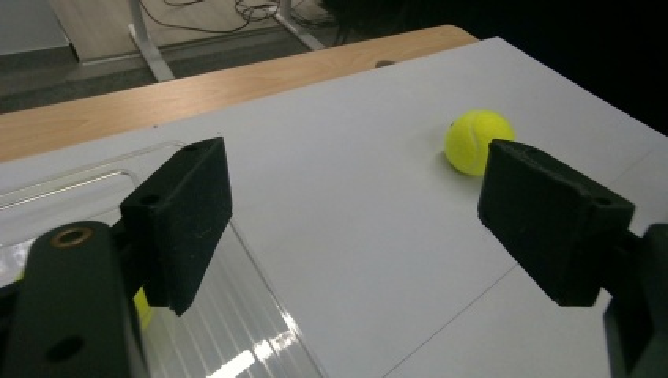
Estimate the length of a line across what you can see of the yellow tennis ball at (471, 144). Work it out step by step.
Real size ~ 6.5 cm
Endpoints: (453, 165), (499, 113)
Size in pixels = sqrt((499 - 453)**2 + (165 - 113)**2) = 69 px
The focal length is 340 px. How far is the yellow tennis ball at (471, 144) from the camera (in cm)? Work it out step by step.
Depth = focal length * real size / size in pixels = 340 * 6.5 / 69 = 32.0 cm
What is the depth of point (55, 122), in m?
0.35
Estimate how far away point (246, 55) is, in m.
1.73
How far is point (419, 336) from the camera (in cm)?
24.2
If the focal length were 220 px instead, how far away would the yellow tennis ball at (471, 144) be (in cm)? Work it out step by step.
Depth = focal length * real size / size in pixels = 220 * 6.5 / 69 = 20.7 cm
